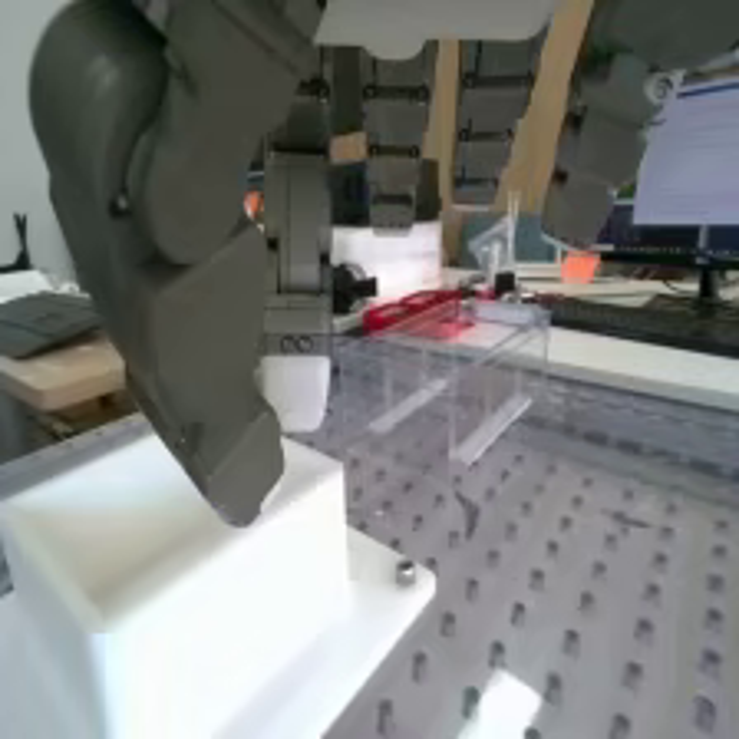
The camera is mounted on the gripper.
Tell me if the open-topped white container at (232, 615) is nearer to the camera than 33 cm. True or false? true
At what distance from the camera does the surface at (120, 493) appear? 21.4 cm
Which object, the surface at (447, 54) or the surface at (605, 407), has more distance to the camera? the surface at (447, 54)
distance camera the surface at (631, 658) 19.3 cm
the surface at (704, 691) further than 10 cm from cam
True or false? true
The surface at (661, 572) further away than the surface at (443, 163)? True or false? false
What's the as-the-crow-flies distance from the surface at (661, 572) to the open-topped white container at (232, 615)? 21.4 cm
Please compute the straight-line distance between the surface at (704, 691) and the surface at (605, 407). 25.2 cm
